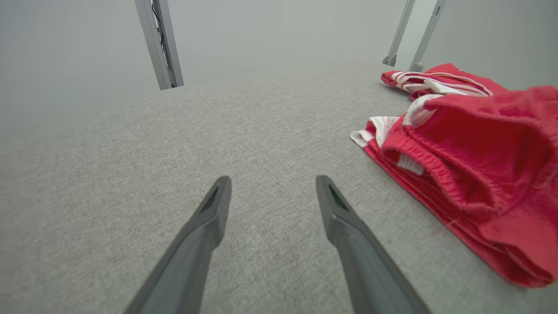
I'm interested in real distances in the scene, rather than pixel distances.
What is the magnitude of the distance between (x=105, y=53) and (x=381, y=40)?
963 millimetres

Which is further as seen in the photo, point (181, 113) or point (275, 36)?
point (275, 36)

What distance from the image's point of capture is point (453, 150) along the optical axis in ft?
0.478

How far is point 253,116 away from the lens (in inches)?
8.87

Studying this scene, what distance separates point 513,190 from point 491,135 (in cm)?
3.5

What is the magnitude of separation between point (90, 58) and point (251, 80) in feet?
1.134

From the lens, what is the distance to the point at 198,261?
68 millimetres

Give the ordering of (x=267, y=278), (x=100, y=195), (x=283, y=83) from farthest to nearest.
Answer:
1. (x=283, y=83)
2. (x=100, y=195)
3. (x=267, y=278)

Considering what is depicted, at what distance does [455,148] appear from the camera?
0.478ft

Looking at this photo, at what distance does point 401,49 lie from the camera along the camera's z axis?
951 mm

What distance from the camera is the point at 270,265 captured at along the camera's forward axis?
0.111m

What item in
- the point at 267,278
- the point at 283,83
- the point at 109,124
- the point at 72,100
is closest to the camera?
the point at 267,278

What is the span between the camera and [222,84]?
309 millimetres

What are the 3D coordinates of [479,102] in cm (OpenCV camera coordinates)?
(13.8, -3.5, 14.3)

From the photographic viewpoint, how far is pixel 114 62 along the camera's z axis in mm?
434

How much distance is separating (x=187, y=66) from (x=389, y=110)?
19.15 inches

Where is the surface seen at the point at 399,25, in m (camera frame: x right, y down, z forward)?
(0.516, -0.535, 0.890)

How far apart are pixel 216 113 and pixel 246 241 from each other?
5.79 inches

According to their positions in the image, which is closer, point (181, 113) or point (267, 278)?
point (267, 278)

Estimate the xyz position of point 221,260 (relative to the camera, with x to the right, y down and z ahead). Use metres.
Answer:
(-0.029, 0.056, 0.111)

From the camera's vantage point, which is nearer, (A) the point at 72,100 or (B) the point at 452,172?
(B) the point at 452,172

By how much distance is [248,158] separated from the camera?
17.2cm

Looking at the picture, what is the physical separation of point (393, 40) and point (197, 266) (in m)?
1.151
